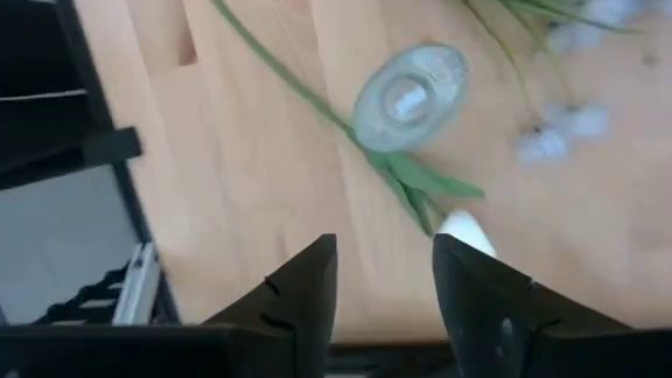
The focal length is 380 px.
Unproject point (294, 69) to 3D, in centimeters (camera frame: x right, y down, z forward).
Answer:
(-2.9, -8.3, 26.2)

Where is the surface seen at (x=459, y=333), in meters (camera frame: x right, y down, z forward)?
(0.028, 0.033, 0.085)

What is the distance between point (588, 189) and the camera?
0.779ft

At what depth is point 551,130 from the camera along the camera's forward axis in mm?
232

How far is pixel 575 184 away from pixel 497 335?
21.5 cm

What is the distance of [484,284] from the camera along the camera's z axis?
72mm

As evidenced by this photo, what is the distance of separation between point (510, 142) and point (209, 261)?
0.256m

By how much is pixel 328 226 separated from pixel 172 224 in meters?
0.139

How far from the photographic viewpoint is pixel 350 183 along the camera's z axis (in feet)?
0.905

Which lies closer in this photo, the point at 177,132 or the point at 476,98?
the point at 476,98

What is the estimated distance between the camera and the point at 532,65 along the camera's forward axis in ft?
0.736

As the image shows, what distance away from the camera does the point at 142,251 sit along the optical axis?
34.3 centimetres

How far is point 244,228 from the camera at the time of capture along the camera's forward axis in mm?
309

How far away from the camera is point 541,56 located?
0.726 feet

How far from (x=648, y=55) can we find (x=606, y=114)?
38 millimetres

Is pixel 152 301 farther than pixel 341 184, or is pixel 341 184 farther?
pixel 152 301

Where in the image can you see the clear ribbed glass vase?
(410,96)

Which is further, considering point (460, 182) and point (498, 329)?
point (460, 182)
